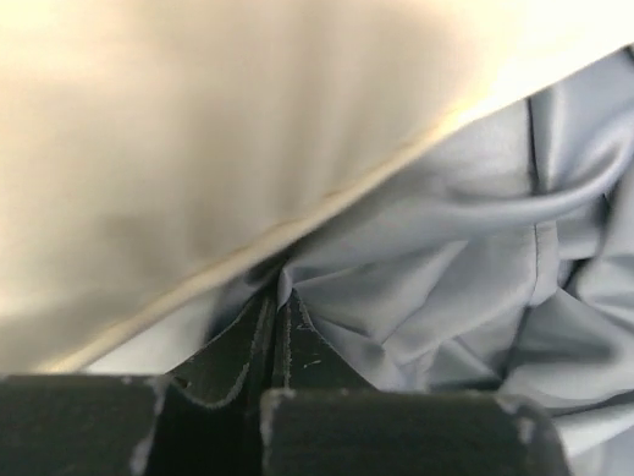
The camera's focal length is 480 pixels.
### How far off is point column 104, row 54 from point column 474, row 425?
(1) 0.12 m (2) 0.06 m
1

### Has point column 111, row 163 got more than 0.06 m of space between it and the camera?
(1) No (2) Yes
2

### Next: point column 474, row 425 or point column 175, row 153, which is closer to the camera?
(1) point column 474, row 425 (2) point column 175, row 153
1

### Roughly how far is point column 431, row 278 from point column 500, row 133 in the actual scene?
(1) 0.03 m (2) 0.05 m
2

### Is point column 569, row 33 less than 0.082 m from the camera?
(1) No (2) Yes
1

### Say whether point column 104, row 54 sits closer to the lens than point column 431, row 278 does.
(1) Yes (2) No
1

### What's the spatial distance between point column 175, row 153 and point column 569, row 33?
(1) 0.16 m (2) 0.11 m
2

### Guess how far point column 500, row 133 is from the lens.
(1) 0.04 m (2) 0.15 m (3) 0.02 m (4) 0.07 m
2

